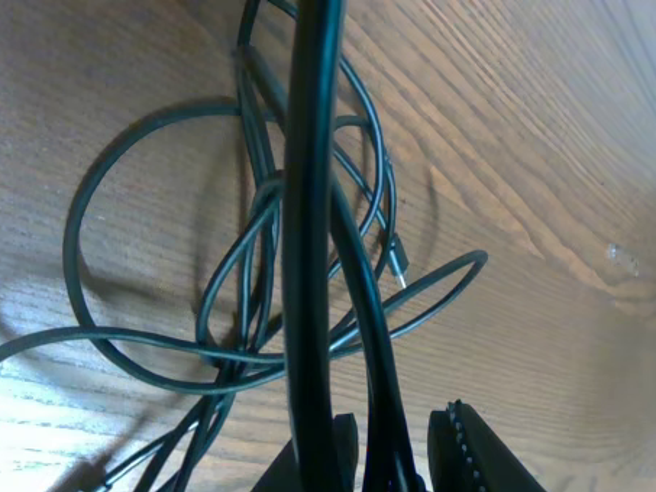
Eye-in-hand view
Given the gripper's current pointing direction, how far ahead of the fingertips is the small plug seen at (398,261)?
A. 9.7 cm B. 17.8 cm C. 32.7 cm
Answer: B
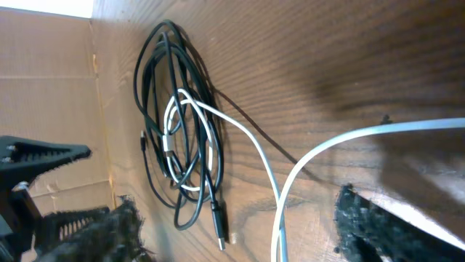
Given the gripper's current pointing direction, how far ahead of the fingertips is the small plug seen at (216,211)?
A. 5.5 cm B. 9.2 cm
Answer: B
